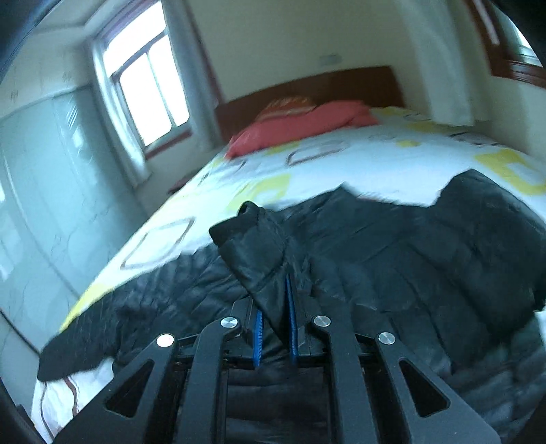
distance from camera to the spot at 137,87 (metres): 1.49
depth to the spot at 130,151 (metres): 1.65
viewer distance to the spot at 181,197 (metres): 0.90
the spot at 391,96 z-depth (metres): 1.16
